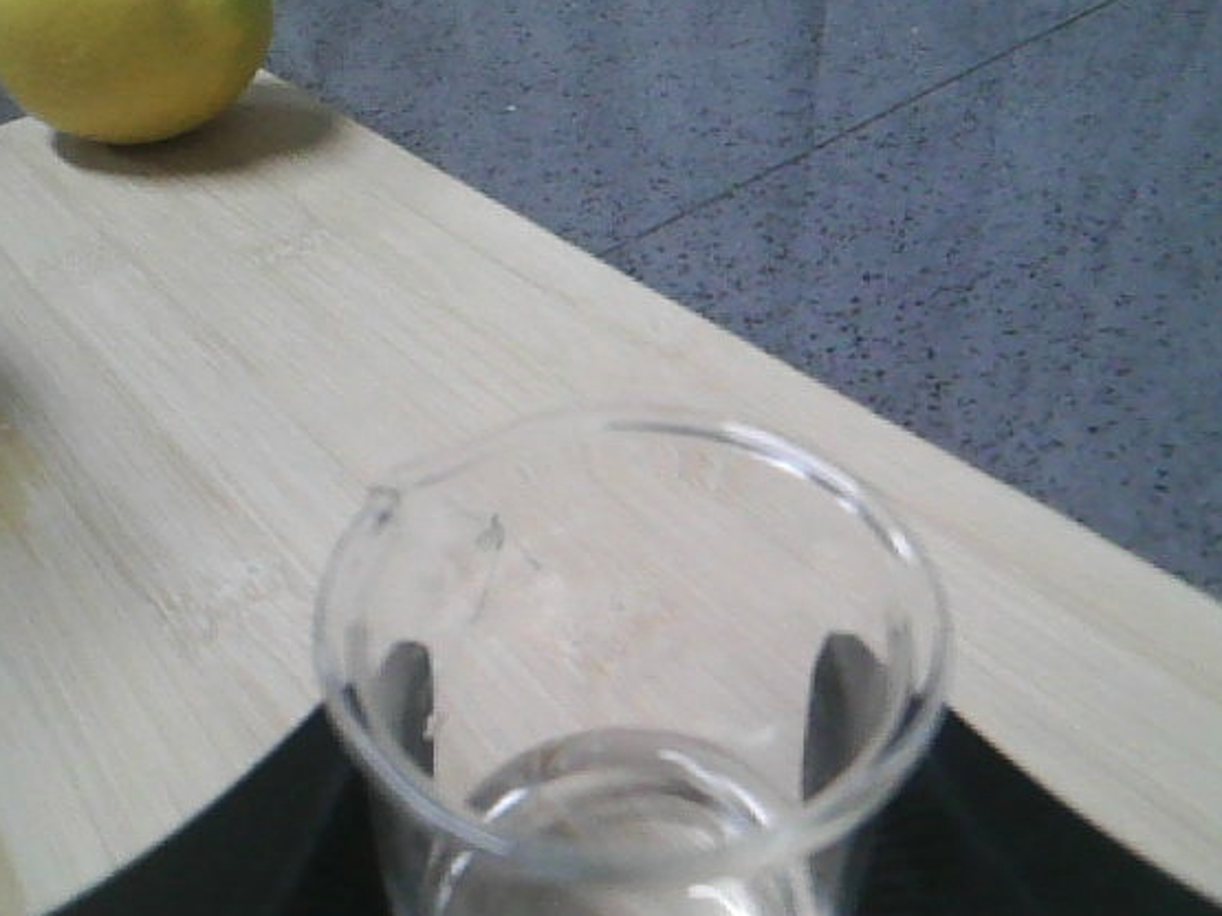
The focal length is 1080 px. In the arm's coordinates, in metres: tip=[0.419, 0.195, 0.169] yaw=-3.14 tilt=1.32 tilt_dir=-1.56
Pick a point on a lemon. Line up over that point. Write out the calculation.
Lemon: at (124, 29)
Spot straight below the gripper: (645, 785)
Offset right in the picture: about -0.115 m
Offset up in the picture: about 0.186 m
Picture right, in the arm's axes = (cos(yaw), sin(yaw)) = (cos(-3.14), sin(-3.14)) = (-1.000, -0.002)
Picture up, in the arm's axes = (-sin(yaw), cos(yaw)) = (0.002, -1.000)
Move = offset right * picture right + offset up * picture up = -0.115 * (-1.000, -0.002) + 0.186 * (0.002, -1.000) = (0.115, -0.186) m
New position = tip + move = (0.419, 0.195) + (0.115, -0.186) = (0.534, 0.009) m
Distance to move = sqrt(0.115^2 + (-0.186)^2) = 0.219 m
Lined up already (within 0.02 m)? 0.219 >= 0.02, so no
